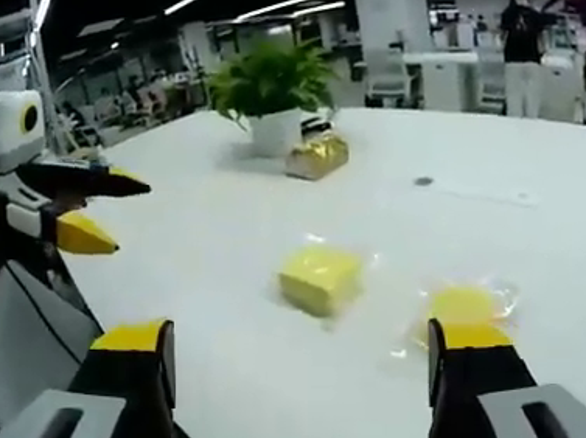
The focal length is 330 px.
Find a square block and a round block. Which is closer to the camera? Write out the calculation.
Square block: pixel (320, 277), depth ≈ 38.6 cm
Round block: pixel (467, 306), depth ≈ 29.2 cm
Compare the depths: 29.2 < 38.6
Closer to the camera: round block
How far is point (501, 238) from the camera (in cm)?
43.1
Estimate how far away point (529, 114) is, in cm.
236.4
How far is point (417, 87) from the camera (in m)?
3.244
